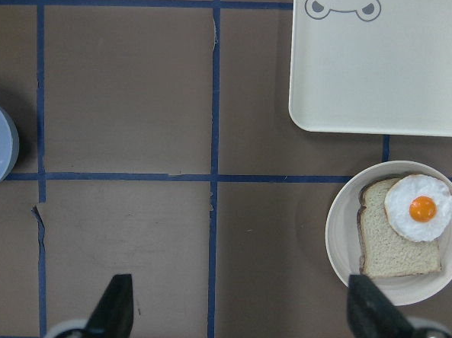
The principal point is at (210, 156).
Using the camera axes x right, y up, z backward, what are the x, y, z coordinates of the fried egg in cm? Answer: 27.7, -5.9, -46.9
position of the bread wrt camera, x right, y up, z backward, units cm? Answer: 24.4, -13.5, -48.0
